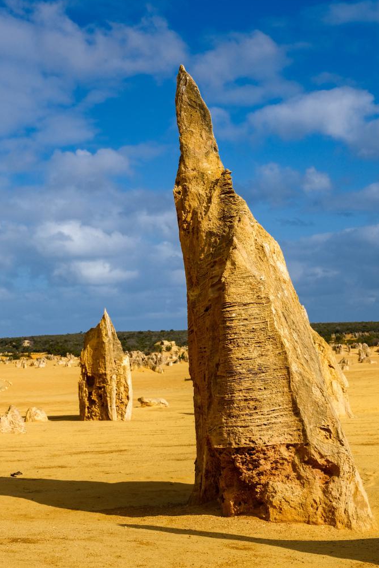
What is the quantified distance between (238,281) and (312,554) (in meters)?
2.64

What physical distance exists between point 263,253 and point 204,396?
65.8 inches

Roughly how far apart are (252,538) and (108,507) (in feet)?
8.30

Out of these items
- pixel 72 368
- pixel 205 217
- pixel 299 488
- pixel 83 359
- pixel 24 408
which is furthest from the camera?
pixel 72 368

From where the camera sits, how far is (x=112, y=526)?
643cm

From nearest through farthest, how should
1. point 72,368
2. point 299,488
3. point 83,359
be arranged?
point 299,488 < point 83,359 < point 72,368

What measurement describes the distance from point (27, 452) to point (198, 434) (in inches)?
204

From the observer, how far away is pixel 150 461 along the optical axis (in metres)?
10.7

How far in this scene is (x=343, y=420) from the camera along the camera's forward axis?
13937mm

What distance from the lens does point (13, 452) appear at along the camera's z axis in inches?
469

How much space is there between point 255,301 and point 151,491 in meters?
3.31

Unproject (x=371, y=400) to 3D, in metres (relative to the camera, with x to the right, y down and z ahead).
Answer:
(4.77, 3.05, 17.80)

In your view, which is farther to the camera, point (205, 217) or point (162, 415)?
point (162, 415)

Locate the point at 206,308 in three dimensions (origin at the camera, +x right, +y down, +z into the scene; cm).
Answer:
(18, 26, 726)

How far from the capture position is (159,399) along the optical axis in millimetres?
19038

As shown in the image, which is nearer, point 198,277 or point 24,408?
point 198,277

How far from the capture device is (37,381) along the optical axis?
99.1 feet

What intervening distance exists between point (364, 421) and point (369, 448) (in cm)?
317

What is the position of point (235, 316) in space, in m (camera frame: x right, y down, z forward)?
(0.45, 0.32, 6.69)

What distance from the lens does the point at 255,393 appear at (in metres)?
6.51

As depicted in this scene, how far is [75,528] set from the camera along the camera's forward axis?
6263 mm

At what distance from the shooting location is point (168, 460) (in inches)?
425
